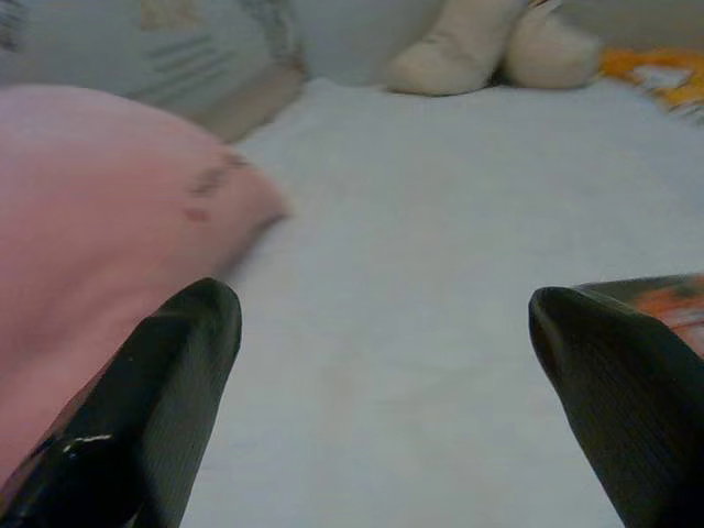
Q1. Is the spot at pixel (95, 333) further away from the camera than the spot at pixel (354, 271)? Reply YES or NO.
A1. NO

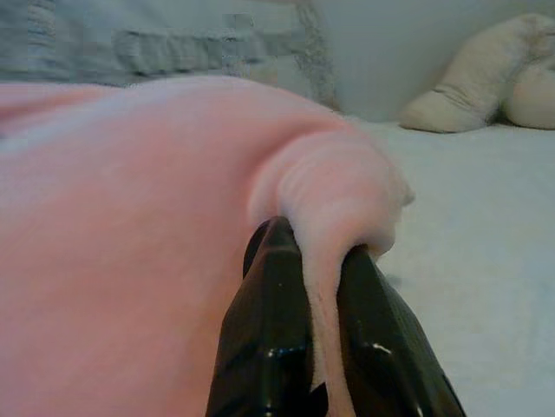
Q2. Is the spot at pixel (466, 150) further away from the camera than the spot at pixel (135, 161)? Reply YES or NO.
A2. YES

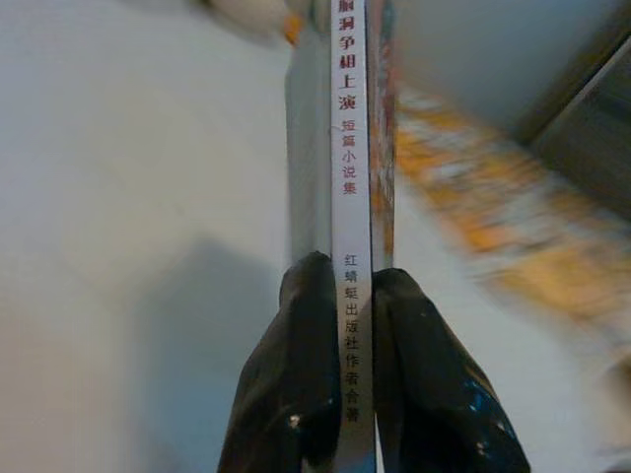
Q3. Is the spot at pixel (236, 38) further away from the camera than the spot at pixel (442, 218)? Reply YES or NO.
A3. YES

